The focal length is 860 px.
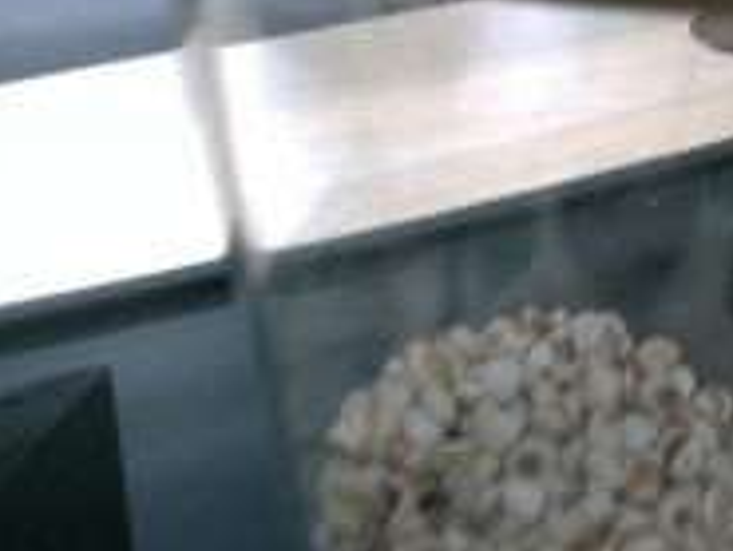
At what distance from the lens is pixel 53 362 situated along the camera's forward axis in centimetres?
25.1

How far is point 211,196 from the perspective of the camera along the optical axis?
329mm

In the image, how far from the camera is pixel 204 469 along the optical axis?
21.8 centimetres

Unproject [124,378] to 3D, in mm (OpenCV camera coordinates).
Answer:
(-66, 29, 244)

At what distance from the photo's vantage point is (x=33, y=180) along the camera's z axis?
1.142 feet

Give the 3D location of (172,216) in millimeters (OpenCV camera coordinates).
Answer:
(-69, -21, 322)

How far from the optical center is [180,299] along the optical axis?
0.268 m

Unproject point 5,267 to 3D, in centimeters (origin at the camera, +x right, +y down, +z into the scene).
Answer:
(-12.1, -0.2, 30.5)

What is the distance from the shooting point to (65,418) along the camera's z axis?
83mm

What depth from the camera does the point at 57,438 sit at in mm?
81

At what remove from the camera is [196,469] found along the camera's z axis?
218 mm

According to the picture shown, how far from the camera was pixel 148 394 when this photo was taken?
0.239 metres
